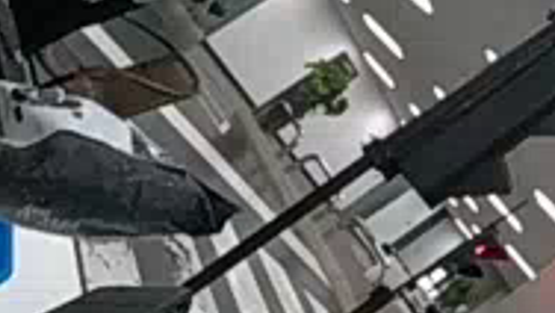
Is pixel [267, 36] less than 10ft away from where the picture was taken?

No

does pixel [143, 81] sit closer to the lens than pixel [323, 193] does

No

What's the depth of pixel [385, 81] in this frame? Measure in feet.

~29.3ft

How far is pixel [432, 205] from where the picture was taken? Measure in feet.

~6.8ft

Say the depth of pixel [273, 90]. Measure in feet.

~30.7ft

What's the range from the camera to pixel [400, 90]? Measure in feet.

~29.2ft

